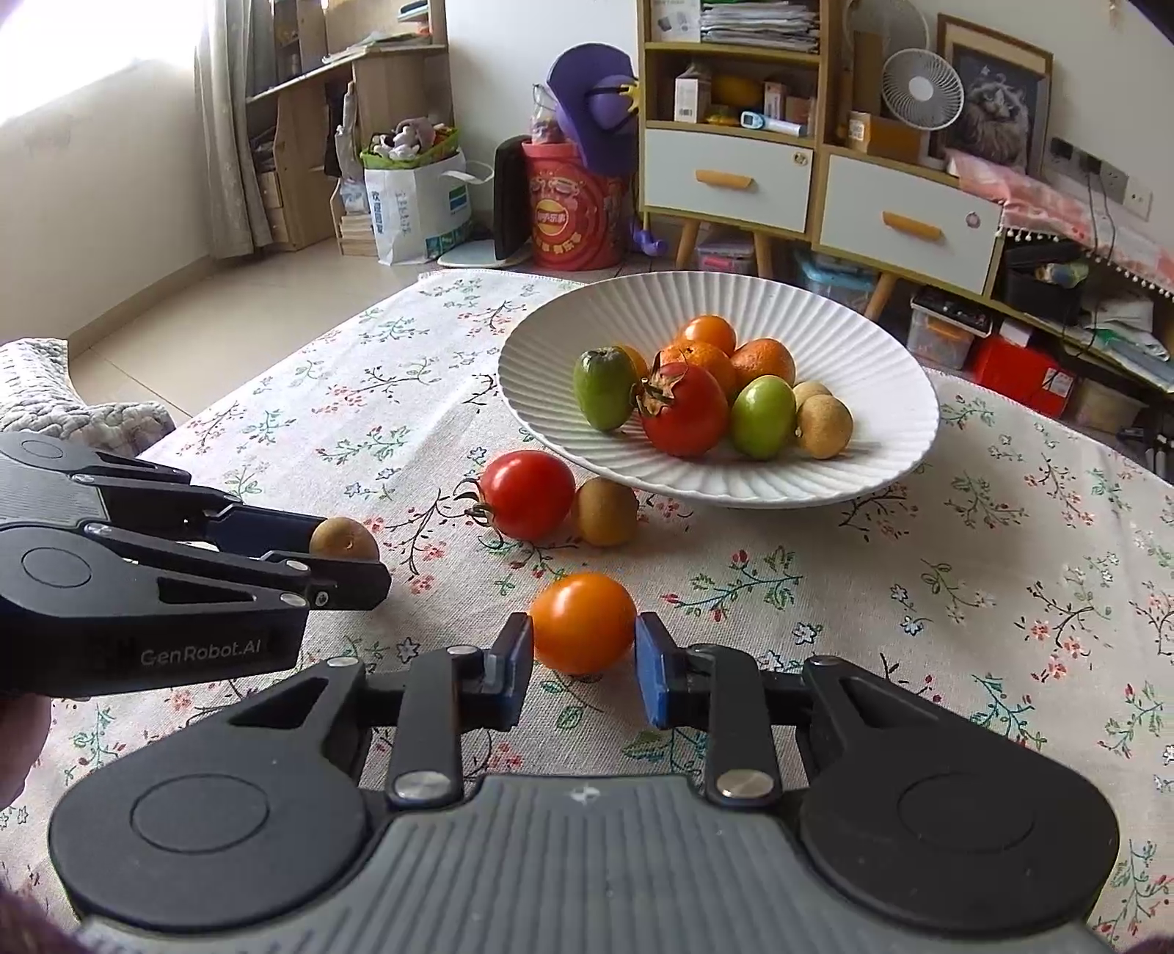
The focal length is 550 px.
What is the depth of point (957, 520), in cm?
21.9
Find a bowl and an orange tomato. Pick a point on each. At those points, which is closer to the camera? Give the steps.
Bowl: at (866, 344), depth ≈ 26.2 cm
Orange tomato: at (583, 623), depth ≈ 13.8 cm
Compare the depths: 13.8 < 26.2
Closer to the camera: orange tomato
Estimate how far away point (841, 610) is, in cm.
18.5
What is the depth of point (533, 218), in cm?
129.1
